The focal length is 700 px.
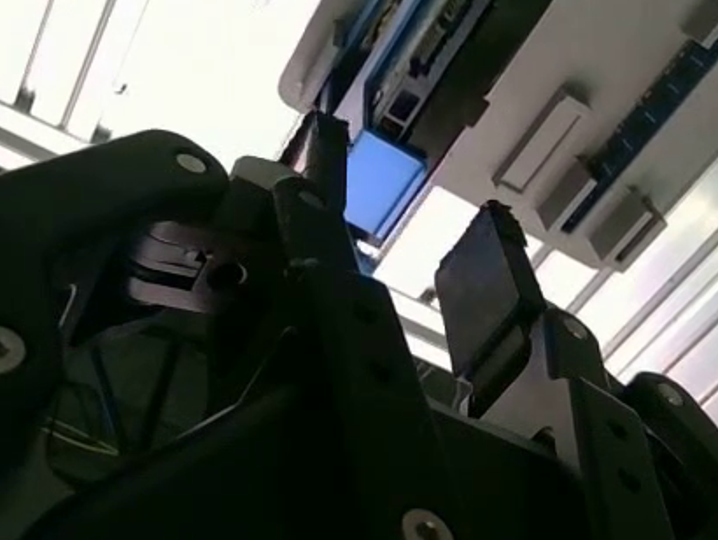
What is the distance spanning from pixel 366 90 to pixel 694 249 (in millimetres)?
271

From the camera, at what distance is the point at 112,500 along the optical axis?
6.3 cm

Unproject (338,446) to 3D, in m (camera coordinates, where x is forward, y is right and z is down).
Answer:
(0.072, -0.002, 0.018)

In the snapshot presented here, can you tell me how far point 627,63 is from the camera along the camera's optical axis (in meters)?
0.324

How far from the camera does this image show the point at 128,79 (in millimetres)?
337

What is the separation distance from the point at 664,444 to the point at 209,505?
7.5 centimetres

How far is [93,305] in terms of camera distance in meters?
0.097

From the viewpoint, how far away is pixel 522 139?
34.2cm

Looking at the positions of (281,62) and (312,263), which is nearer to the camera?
(312,263)

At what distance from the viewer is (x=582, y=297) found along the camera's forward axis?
410mm

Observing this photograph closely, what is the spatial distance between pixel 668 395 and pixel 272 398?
71mm

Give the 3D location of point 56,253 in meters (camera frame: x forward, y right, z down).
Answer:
(0.079, -0.035, -0.002)

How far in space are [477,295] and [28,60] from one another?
287 mm

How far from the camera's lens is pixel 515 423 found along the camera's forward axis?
109mm

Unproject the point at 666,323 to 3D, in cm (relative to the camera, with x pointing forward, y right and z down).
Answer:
(42.1, 18.6, 3.2)

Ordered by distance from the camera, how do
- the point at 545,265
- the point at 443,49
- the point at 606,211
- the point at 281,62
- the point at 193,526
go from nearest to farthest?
the point at 193,526
the point at 443,49
the point at 281,62
the point at 606,211
the point at 545,265

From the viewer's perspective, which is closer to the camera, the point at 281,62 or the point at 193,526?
the point at 193,526

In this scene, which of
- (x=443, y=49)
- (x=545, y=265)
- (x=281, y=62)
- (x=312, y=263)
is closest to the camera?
(x=312, y=263)

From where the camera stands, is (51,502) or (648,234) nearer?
(51,502)

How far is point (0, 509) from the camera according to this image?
6.3cm

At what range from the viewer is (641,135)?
32.3 cm

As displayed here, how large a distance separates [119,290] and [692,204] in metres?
0.352
